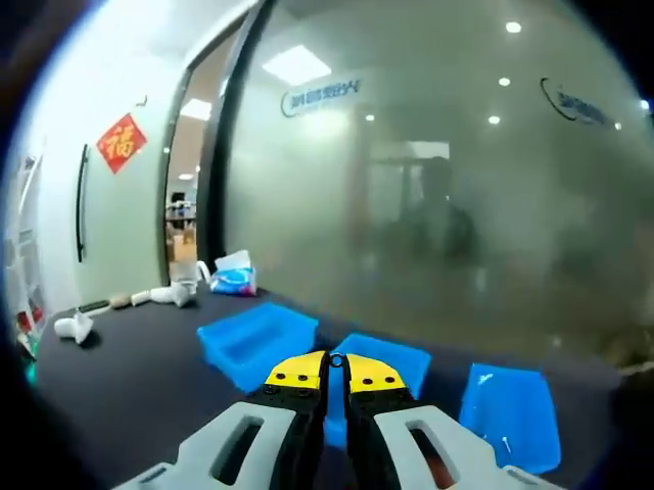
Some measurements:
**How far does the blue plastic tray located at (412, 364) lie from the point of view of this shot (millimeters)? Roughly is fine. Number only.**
245

